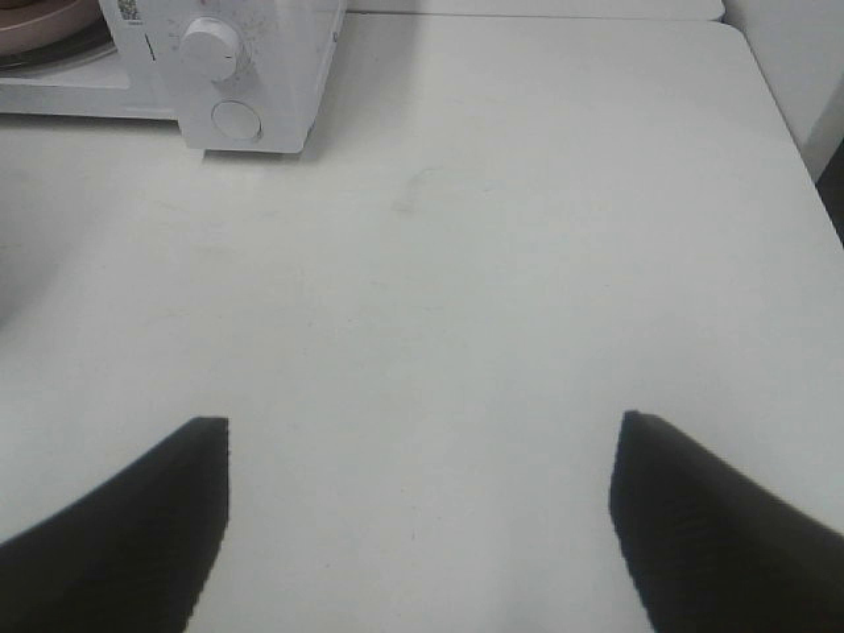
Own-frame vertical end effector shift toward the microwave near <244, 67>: up
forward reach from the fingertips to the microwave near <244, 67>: 39.0 cm
